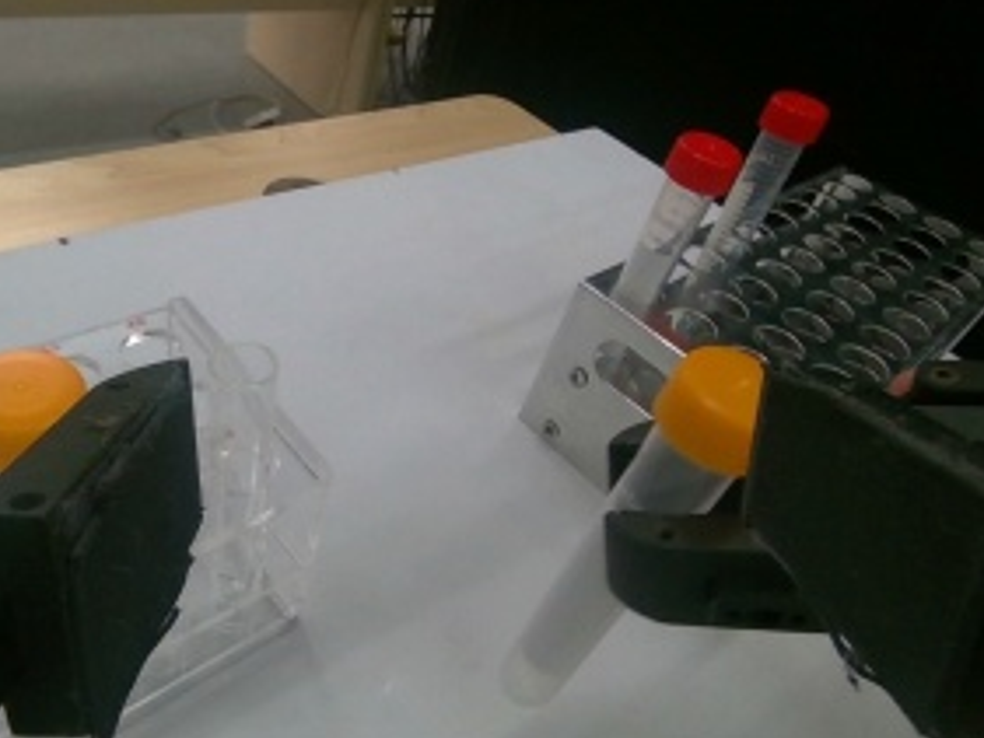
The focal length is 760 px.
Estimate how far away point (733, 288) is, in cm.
29.5
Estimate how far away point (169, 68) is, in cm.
209.1
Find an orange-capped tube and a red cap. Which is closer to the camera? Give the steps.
Orange-capped tube: at (22, 386), depth ≈ 12.7 cm
Red cap: at (702, 166), depth ≈ 23.2 cm
Compare the depths: 12.7 < 23.2
Answer: orange-capped tube
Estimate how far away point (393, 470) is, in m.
0.29
